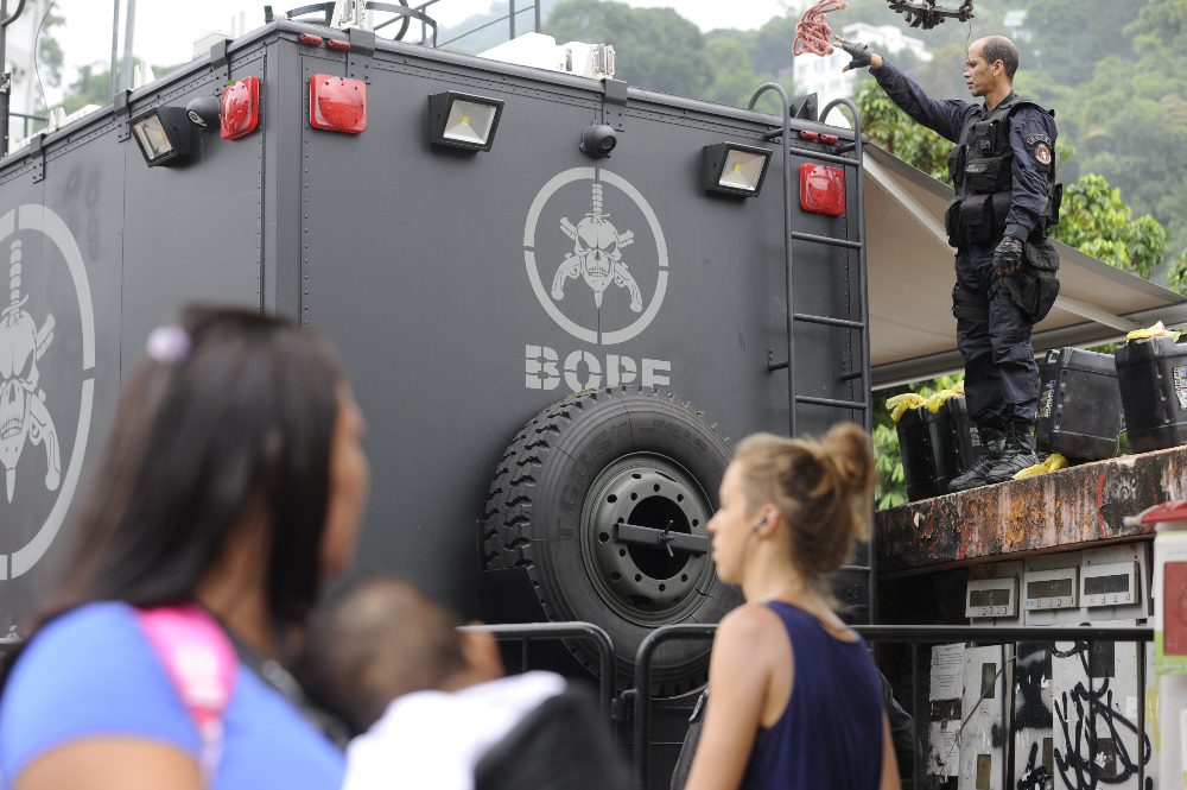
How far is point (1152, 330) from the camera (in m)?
5.63
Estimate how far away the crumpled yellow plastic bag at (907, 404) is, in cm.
702.7
